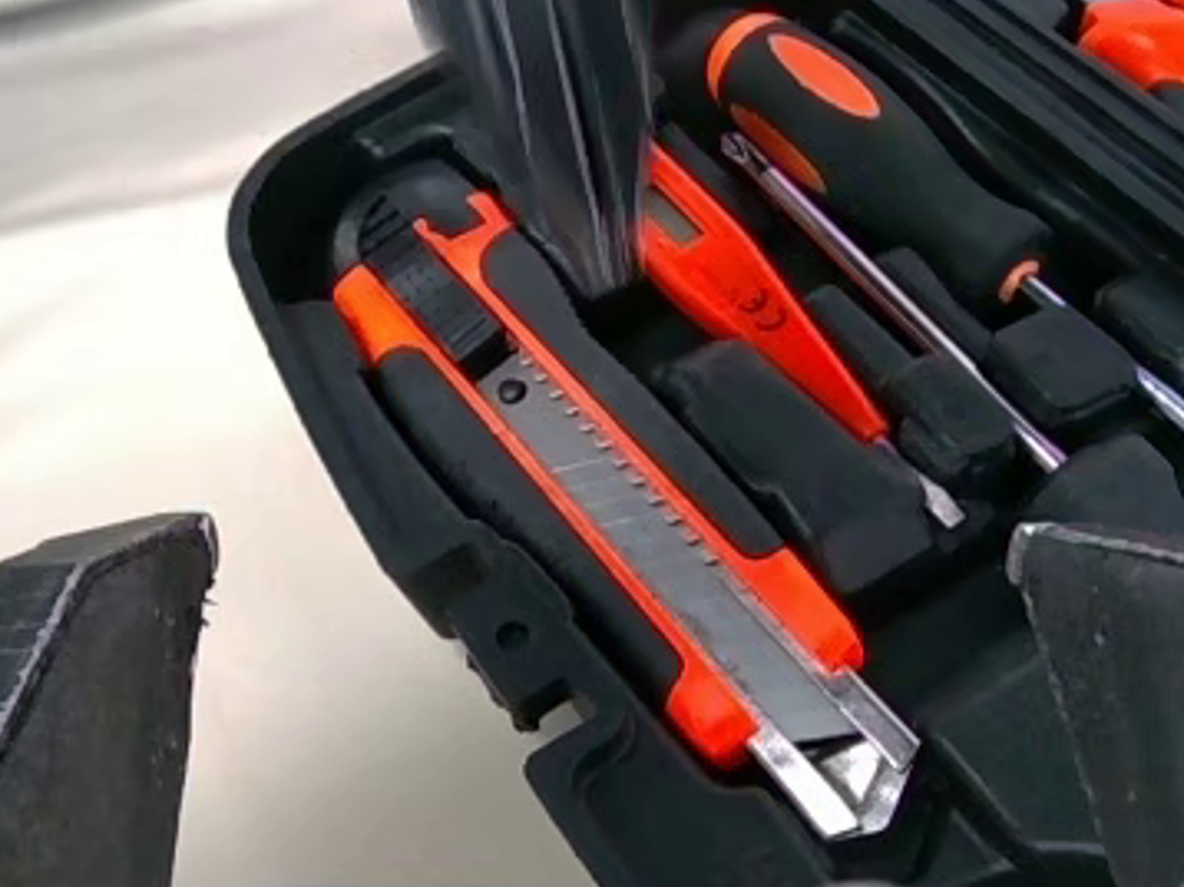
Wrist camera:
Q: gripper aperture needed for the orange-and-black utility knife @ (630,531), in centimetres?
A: 3.1 cm
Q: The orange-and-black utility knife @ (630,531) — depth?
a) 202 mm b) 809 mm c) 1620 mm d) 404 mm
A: a
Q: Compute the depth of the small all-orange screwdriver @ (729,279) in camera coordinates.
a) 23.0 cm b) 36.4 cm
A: a
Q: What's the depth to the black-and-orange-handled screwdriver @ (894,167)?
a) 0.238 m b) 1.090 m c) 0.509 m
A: a
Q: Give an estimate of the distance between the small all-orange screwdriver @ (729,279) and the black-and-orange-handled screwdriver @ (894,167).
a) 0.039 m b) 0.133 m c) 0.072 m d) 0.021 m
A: a
